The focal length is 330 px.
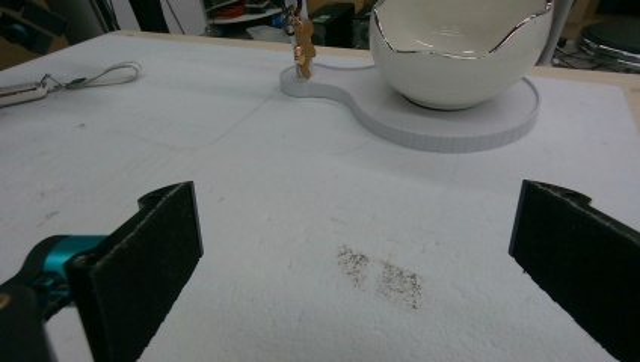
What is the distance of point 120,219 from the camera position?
232 mm

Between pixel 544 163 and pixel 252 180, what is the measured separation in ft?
0.716

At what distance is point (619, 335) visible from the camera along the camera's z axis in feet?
0.206

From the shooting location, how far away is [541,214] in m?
0.079

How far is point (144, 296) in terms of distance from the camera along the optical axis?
6.7 cm

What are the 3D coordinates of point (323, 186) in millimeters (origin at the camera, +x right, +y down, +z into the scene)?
(3, 4, 241)

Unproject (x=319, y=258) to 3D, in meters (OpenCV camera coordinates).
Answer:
(0.000, 0.046, 0.194)

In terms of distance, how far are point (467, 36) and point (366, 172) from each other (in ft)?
0.583

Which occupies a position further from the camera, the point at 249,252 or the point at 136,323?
the point at 249,252

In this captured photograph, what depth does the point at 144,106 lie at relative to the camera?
368mm

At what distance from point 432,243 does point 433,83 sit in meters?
0.124

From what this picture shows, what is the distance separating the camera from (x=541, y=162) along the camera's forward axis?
24.2 cm

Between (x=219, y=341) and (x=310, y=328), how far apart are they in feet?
0.148

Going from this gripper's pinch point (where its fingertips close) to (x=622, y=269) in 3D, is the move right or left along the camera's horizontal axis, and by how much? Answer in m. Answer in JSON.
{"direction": "right", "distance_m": 0.048}

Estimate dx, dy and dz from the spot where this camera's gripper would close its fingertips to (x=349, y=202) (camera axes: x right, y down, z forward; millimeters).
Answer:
(11, 9, 114)

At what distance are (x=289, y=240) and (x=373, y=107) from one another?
0.152 metres

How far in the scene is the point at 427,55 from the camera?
232 mm

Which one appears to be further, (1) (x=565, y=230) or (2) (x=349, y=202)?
(2) (x=349, y=202)

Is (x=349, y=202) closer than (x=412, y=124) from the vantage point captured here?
Yes

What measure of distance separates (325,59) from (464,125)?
0.230 meters

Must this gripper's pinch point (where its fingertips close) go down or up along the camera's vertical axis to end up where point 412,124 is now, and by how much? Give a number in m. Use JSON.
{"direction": "up", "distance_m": 0.053}

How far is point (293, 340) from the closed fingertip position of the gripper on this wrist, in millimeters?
88

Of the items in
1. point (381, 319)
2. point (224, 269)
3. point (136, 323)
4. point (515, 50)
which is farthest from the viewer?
point (515, 50)

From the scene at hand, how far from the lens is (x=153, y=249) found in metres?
0.071

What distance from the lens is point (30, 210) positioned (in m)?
0.248

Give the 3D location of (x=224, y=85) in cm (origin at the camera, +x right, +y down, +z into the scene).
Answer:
(-11.6, -11.5, 39.5)

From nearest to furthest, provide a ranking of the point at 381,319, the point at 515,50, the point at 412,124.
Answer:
the point at 381,319, the point at 515,50, the point at 412,124
